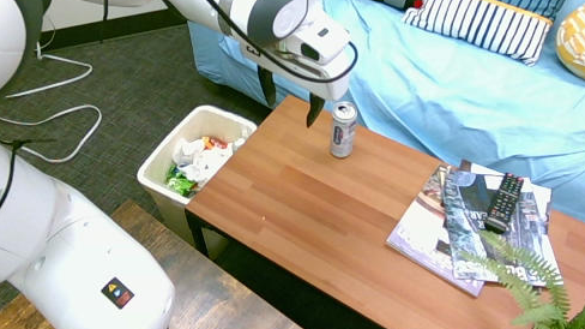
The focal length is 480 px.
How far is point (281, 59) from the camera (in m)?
0.757
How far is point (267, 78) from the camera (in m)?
0.824
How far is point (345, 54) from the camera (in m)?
0.707
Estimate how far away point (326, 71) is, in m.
0.693
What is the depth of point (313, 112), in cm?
79.6
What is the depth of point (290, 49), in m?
0.695
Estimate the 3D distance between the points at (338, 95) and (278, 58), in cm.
11.5
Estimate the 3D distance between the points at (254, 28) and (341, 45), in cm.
16.5
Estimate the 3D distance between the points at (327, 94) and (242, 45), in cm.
17.4
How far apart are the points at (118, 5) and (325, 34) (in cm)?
35.4
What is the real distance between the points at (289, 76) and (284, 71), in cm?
1.1
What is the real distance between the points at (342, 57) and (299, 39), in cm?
7.3
